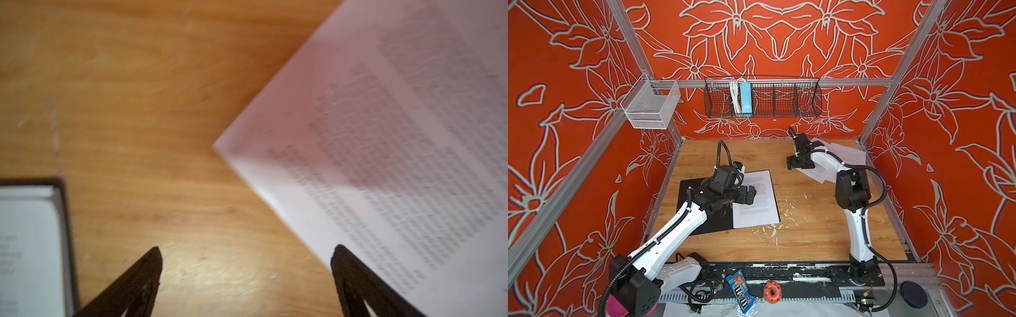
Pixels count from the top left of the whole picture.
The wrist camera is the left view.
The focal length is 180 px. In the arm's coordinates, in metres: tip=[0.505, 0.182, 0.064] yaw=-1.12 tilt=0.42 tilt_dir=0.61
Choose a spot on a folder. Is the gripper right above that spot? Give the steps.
Folder: at (63, 219)
Going straight down, the gripper lands at: (250, 220)
Offset right in the image ≈ -0.150 m
Offset up in the image ≈ -0.001 m
Image right, in the arm's axes = (cos(yaw), sin(yaw)) = (cos(-1.12), sin(-1.12)) = (0.436, -0.900)
Image up, in the arm's axes = (-sin(yaw), cos(yaw)) = (0.900, 0.436)
Move = offset right × image right + offset up × image up = -0.150 × (0.436, -0.900) + (-0.001) × (0.900, 0.436) = (-0.066, 0.135) m
Goal = tip + move = (0.505, 0.182) + (-0.066, 0.135) = (0.439, 0.317) m
Length of the move = √((-0.066)² + 0.135²) = 0.150 m
Lined up (within 0.02 m)? 0.150 ≥ 0.02, so no
